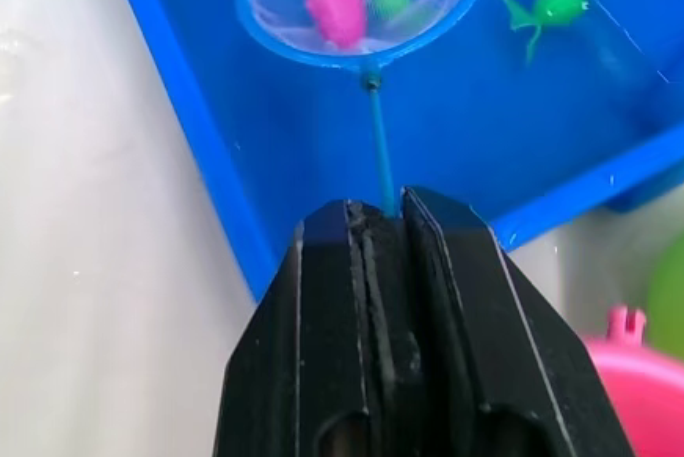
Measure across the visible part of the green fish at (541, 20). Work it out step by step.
True size ≈ 3.4 cm
Edge pixels: (511, 30), (589, 5)
Size in pixels = √((589 − 511)² + (30 − 5)²) = 82 px
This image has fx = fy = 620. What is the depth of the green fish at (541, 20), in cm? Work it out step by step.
Distance from the camera = focal length × true size ÷ size in pixels = 620 × 3.4 ÷ 82 = 25.7 cm
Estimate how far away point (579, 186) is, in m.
0.19
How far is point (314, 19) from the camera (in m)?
0.19
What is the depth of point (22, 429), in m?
0.23
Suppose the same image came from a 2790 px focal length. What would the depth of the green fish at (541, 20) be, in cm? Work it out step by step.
Distance from the camera = focal length × true size ÷ size in pixels = 2790 × 3.4 ÷ 82 = 115.7 cm
